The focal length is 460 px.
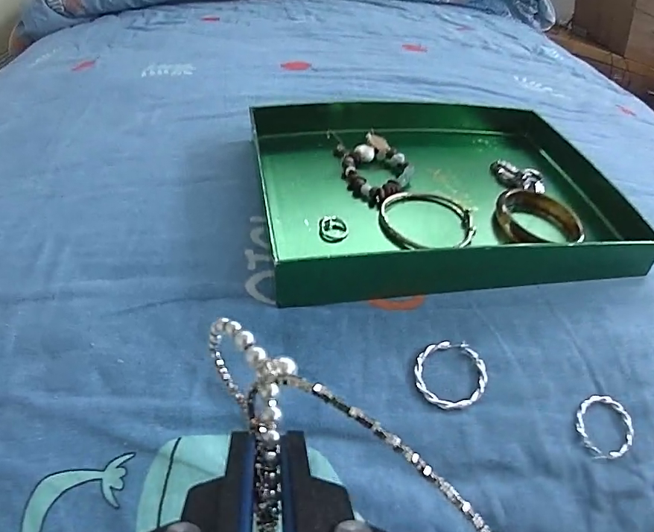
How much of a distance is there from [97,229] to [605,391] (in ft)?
1.18

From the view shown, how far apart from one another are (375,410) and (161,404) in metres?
0.11

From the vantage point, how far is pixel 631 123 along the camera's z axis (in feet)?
1.96

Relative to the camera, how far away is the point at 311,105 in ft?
1.32

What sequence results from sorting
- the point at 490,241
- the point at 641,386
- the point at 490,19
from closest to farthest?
the point at 641,386 → the point at 490,241 → the point at 490,19

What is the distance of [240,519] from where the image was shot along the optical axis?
0.239 ft

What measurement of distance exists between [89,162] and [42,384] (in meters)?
0.25

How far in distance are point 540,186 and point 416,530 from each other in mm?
295

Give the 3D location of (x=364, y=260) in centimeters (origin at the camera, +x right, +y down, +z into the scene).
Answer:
(2.0, -0.3, 24.7)

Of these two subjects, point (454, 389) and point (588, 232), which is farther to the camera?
point (588, 232)

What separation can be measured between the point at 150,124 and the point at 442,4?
41.49 inches

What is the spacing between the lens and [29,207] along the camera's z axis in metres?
0.34

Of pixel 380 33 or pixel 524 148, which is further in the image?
pixel 380 33

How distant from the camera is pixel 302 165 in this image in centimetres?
37.6

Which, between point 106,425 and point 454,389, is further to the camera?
point 454,389

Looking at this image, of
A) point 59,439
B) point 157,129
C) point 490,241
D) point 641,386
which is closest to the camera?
point 59,439

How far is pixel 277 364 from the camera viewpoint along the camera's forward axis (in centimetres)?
12.9

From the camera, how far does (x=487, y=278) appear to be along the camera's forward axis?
272 millimetres

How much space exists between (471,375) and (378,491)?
83mm

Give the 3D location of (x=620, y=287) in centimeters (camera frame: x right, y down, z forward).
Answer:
(21.9, 0.9, 29.0)

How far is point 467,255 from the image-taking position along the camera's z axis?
0.26m

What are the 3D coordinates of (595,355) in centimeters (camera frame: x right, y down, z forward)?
(16.8, 4.9, 24.4)

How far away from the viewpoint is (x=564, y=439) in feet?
0.68
